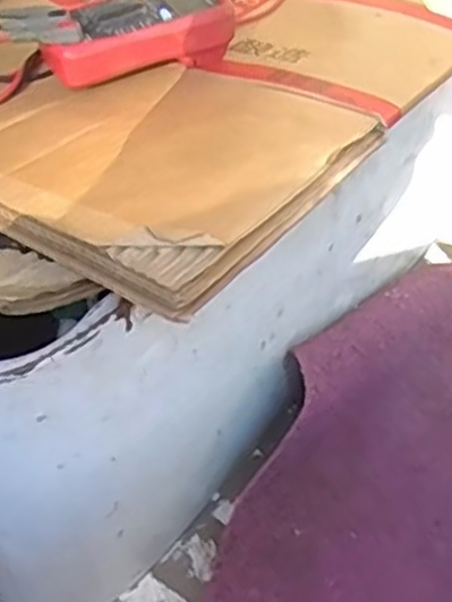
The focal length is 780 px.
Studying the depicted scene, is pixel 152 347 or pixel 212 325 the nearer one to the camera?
pixel 152 347

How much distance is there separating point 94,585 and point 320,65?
1.311 feet

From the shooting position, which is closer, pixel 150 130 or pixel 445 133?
pixel 150 130

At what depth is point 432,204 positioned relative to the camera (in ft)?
2.849

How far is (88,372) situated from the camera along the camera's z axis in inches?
16.45

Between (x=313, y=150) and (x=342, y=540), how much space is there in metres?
0.316

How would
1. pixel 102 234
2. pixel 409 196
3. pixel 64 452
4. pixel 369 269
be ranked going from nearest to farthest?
pixel 102 234, pixel 64 452, pixel 369 269, pixel 409 196

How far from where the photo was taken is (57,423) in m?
0.425

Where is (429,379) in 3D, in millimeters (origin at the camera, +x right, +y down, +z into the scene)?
(183, 70, 714)

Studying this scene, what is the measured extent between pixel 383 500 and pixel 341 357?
0.129m

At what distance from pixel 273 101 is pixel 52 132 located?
0.470 feet

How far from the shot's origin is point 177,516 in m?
0.597

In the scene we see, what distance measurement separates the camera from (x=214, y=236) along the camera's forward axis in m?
0.388

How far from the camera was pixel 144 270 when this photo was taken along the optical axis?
37.6 centimetres

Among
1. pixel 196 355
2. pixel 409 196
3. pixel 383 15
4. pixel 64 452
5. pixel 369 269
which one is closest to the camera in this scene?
pixel 64 452

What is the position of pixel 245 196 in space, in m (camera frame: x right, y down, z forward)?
(0.010, -0.057, 0.421)

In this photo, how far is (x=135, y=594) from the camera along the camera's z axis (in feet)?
1.926

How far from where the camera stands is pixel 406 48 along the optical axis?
0.554 metres

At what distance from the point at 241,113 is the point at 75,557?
31.6 centimetres

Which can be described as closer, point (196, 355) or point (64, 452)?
point (64, 452)

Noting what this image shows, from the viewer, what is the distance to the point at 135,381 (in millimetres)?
455

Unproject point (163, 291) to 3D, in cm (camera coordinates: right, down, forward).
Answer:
(-2.9, -0.4, 36.9)

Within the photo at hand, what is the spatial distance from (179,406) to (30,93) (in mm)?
231
